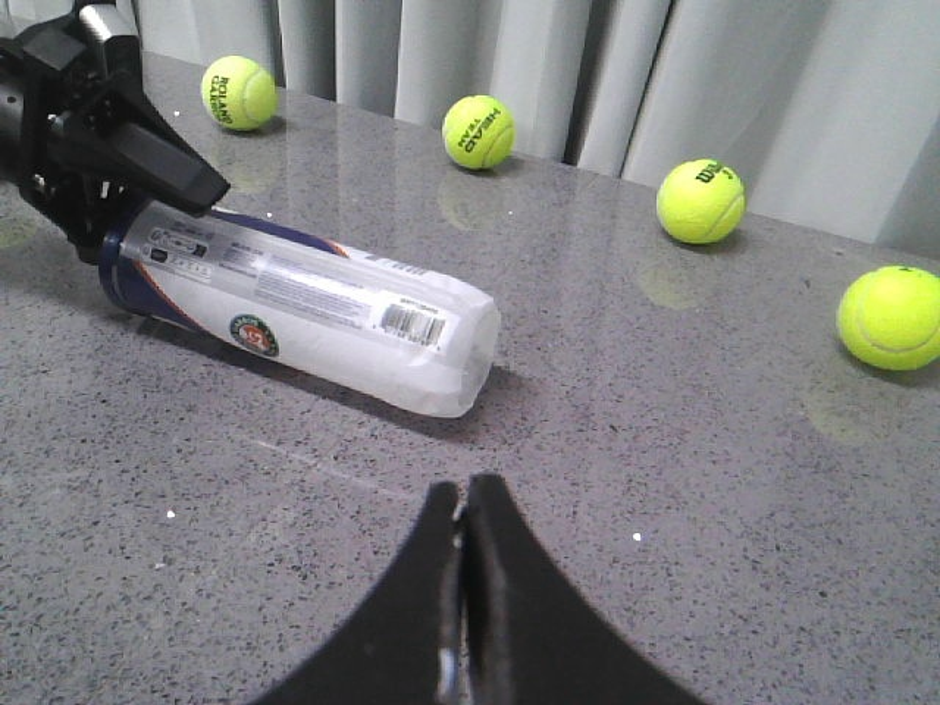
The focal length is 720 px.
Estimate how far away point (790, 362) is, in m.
0.478
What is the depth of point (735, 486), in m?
0.377
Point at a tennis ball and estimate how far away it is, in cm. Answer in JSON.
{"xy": [699, 199], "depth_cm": 56.6}
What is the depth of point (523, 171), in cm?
69.3
